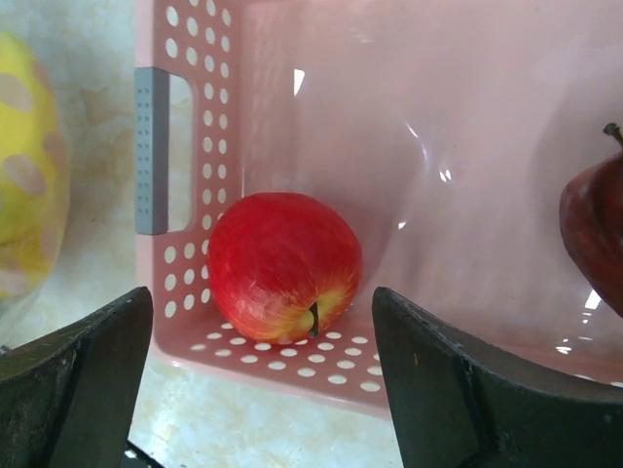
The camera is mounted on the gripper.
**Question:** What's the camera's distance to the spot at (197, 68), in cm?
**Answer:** 22.0 centimetres, roughly.

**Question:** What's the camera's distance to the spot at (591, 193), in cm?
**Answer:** 16.9 centimetres, roughly.

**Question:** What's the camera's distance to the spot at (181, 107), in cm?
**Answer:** 28.3 centimetres, roughly.

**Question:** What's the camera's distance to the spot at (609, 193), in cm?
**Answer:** 16.2 centimetres, roughly.

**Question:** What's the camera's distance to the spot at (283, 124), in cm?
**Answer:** 26.0 centimetres, roughly.

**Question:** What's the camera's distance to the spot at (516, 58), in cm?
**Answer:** 21.9 centimetres, roughly.

